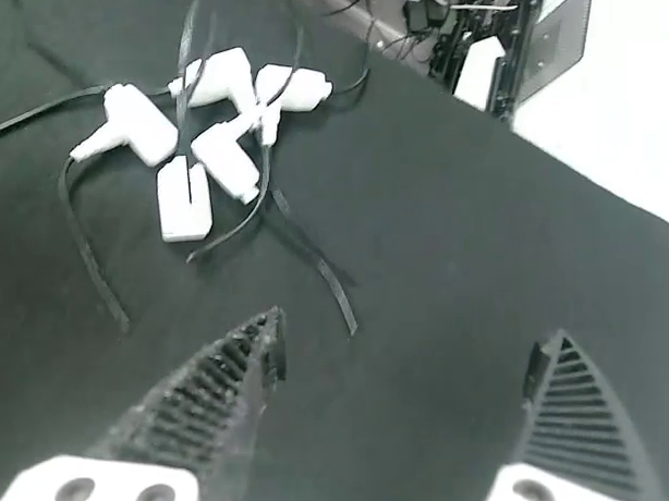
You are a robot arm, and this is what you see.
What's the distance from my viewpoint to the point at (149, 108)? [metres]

Maybe 0.338m.

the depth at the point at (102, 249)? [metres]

The depth is 0.329m.

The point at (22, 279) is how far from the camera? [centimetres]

Roughly 31.0cm.

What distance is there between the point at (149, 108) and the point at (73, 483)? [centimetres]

They're about 30.7cm apart.

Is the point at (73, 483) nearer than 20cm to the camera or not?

yep

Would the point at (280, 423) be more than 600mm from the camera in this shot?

nope

